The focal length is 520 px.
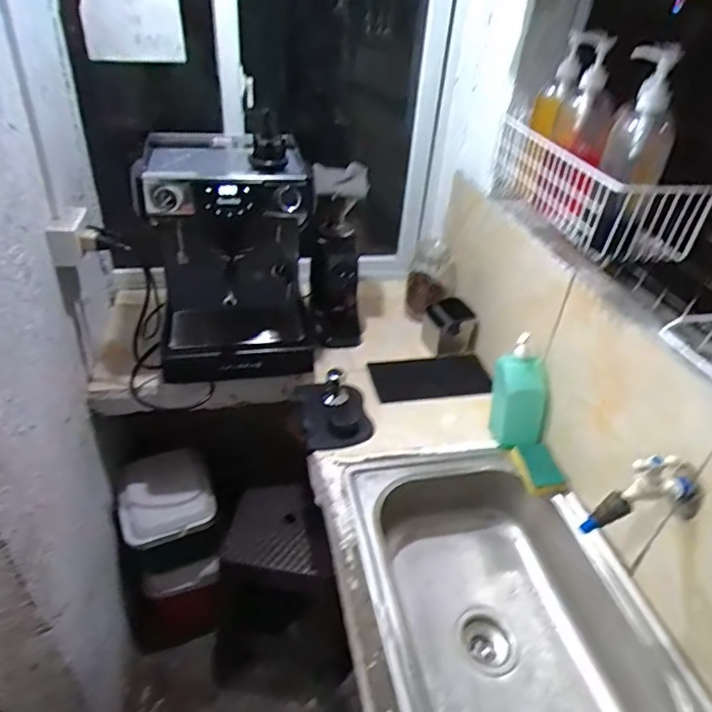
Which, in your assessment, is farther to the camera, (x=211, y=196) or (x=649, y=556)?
(x=211, y=196)

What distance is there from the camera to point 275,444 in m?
1.329

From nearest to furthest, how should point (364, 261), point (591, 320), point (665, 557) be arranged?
point (665, 557) → point (591, 320) → point (364, 261)

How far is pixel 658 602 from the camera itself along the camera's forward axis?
2.656 feet

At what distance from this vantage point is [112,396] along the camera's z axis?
1.183 meters

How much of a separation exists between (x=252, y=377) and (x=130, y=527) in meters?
0.461

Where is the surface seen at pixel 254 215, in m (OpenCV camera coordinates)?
(-0.202, -0.281, 1.037)

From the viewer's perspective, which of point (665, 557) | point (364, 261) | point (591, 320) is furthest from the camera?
point (364, 261)

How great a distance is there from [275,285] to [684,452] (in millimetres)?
929

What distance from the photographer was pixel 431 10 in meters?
1.251

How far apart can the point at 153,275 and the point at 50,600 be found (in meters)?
0.924

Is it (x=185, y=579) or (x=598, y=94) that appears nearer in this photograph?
(x=598, y=94)

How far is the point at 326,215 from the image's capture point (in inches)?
49.61

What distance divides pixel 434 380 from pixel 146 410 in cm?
75.9

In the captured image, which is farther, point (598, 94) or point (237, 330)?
point (237, 330)

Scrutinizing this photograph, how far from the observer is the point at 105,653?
3.714 ft

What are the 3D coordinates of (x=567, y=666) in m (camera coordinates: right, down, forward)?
(0.356, 0.523, 0.876)

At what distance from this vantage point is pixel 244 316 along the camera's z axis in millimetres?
1281

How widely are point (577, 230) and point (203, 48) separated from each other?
3.081ft

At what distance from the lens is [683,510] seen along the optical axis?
0.740 meters

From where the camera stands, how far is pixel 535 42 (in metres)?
1.049

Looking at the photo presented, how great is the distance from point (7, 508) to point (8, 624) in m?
0.233

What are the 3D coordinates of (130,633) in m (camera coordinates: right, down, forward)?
(-0.571, 0.704, 1.318)
